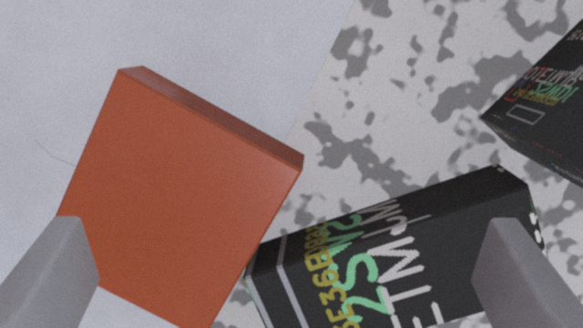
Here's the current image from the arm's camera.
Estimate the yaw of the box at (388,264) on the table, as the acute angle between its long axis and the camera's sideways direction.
22 degrees

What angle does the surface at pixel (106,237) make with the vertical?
90 degrees

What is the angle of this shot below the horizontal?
74 degrees

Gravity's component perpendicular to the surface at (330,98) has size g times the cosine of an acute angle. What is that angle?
0 degrees

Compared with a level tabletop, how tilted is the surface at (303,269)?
0 degrees

